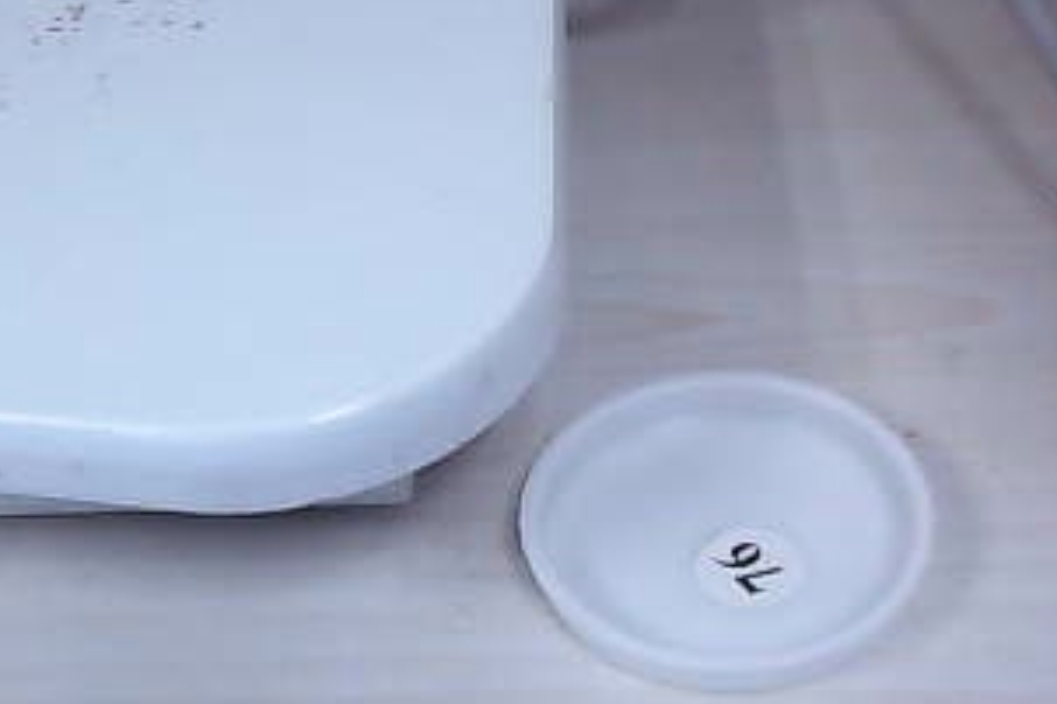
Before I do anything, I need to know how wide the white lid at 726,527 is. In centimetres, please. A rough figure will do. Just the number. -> 7
